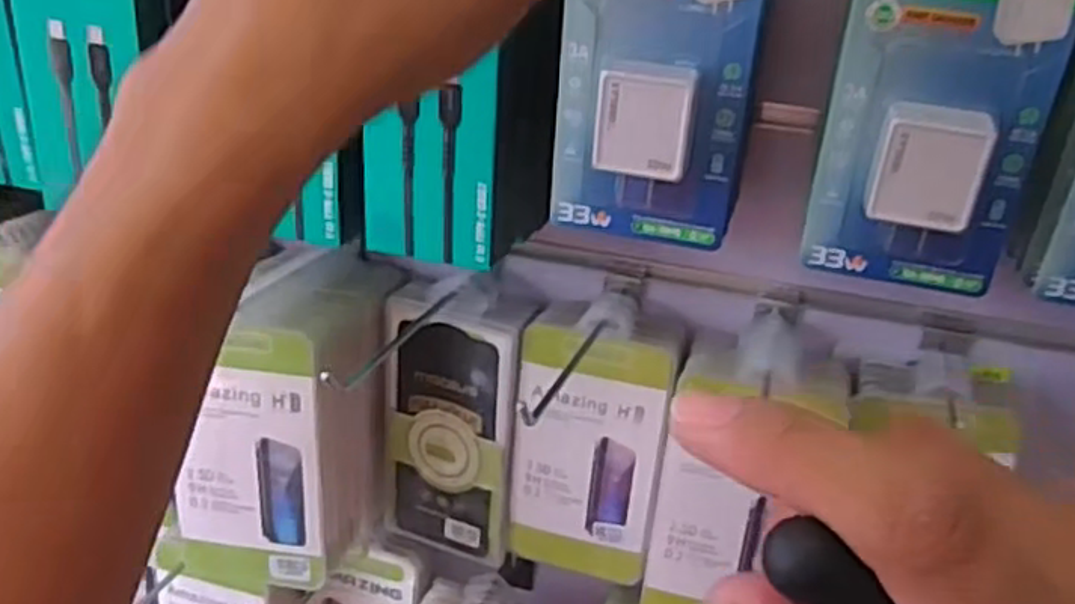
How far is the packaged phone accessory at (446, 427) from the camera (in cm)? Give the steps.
Edges: (468, 288), (447, 552)
Real size ≈ 16.9 cm
Apparent size = sqrt((468 - 447)^2 + (552 - 288)^2) = 265 px
Focal length ≈ 930 px
Distance from the camera = focal length * real size / apparent size = 930 * 16.9 / 265 = 59.3 cm
